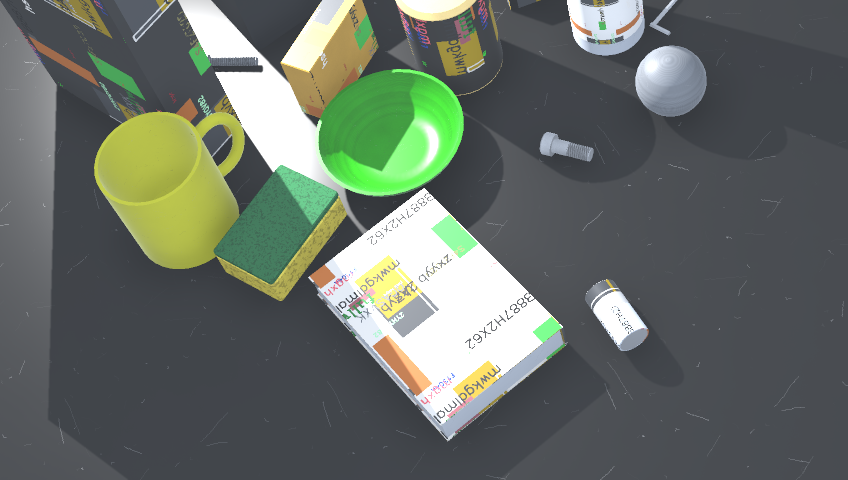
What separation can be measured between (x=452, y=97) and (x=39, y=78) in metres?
0.40

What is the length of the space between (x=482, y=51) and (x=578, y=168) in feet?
0.41

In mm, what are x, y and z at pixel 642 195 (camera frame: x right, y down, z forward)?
(174, -35, 1223)

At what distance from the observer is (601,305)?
1.15m

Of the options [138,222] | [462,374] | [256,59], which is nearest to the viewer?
[462,374]

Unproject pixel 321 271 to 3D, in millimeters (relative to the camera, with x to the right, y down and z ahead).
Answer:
(-81, 25, 1211)

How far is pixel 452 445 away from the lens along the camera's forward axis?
3.758 feet

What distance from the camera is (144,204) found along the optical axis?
118.9cm

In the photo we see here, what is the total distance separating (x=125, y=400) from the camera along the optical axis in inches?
48.04

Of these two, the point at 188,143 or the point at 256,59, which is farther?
the point at 256,59

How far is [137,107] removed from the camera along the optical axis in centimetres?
129.0

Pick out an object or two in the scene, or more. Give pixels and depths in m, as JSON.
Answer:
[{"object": "book", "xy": [438, 313], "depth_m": 1.171}]

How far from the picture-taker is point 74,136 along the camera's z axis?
1.37m

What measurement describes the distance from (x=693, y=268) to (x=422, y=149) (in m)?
0.25

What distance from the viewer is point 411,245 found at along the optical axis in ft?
3.96

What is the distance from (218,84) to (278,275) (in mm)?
182

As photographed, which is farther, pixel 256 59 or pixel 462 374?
pixel 256 59

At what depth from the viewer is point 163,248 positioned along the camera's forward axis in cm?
124.6
